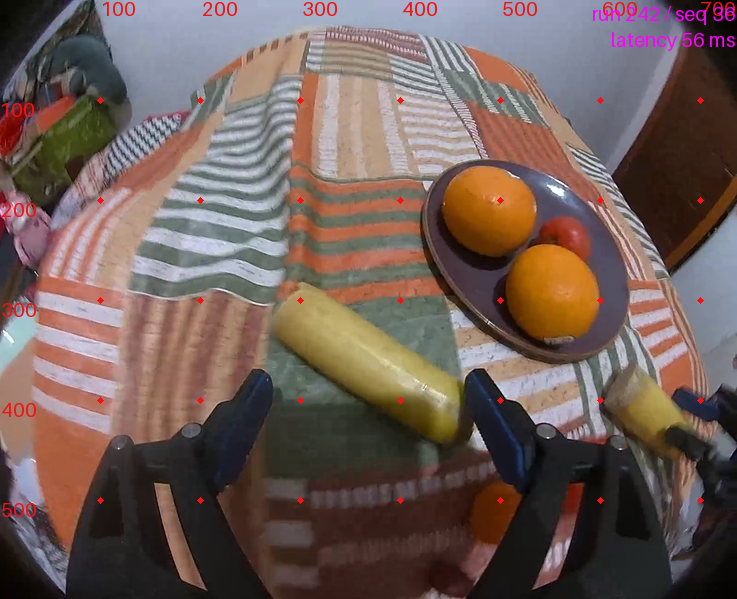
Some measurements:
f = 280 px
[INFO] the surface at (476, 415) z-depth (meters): 0.099
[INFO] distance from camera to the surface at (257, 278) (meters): 0.168
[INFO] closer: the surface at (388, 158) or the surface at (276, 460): surface at (276, 460)
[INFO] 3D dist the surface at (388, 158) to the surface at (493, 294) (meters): 0.158
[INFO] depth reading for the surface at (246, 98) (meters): 0.273
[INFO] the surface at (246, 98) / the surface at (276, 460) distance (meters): 0.387
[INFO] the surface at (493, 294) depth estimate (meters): 0.172
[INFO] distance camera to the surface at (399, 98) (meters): 0.288
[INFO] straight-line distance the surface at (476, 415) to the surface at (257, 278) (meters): 0.144
